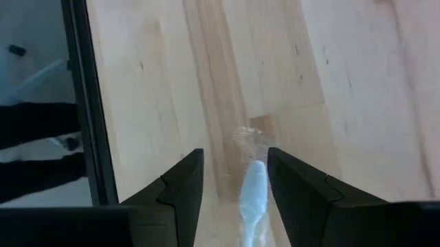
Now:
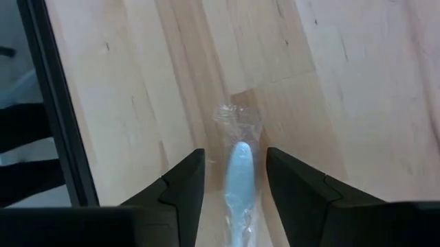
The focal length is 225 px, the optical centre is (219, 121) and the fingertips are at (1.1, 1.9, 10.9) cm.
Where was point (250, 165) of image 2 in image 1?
[264, 181]
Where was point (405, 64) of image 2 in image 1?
[401, 102]
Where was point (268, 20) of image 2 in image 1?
[286, 57]
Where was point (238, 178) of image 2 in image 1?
[252, 191]
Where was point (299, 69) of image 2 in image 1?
[310, 100]
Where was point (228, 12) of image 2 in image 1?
[252, 48]
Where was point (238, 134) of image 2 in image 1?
[254, 153]
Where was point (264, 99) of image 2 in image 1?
[279, 125]
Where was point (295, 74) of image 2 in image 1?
[307, 104]
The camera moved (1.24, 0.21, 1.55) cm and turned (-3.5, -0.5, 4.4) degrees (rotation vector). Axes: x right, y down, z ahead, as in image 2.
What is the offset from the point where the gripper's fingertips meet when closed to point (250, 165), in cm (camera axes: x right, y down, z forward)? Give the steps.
In image 1: (264, 181)
Lens distortion: small
Without the rotation = (264, 181) rotated by (3.5, 0.5, -4.4) degrees = (269, 163)
Disparity in x = 269 − 250 = 19 px
Pixels from centre = 269 − 219 = 50 px
Depth = (focal length × move right − pixels from centre × move ahead) / disparity = (225 × 1.24 − 50 × 1.55) / 19 = (279 − 77.5) / 19 = 201.5 / 19 = 10.6 cm
Right of the camera = (x − centre x) × depth / focal length = (250 − 219) × 10.6 / 225 = 1.5 cm
Down from the camera = (y − centre y) × depth / focal length = (165 − 121) × 10.6 / 225 = 2.1 cm
From the fingertips = (right, down, depth) − fingertips = (1.5, 2.1, 10.6) − (1.1, 1.9, 10.9) = (0.4, 0.2, -0.3) cm
Is that point where the fingertips would close? yes
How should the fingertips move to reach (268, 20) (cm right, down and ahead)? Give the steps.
In image 1: (286, 57)
Lens distortion: small
Without the rotation = (286, 57) rotated by (3.5, 0.5, -4.4) degrees = (284, 36)
Disparity in x = 284 − 268 = 16 px
Pixels from centre = 284 − 219 = 65 px
Depth = (focal length × move right − pixels from centre × move ahead) / disparity = (225 × 1.24 − 65 × 1.55) / 16 = (279 − 100.75) / 16 = 178.25 / 16 = 11.1 cm
Right of the camera = (x − centre x) × depth / focal length = (268 − 219) × 11.1 / 225 = 2.4 cm
Down from the camera = (y − centre y) × depth / focal length = (20 − 121) × 11.1 / 225 = -5.0 cm
From the fingertips = (right, down, depth) − fingertips = (2.4, -5.0, 11.1) − (1.1, 1.9, 10.9) = (1.3, -6.9, 0.2) cm
Is that point where the fingertips would close? no
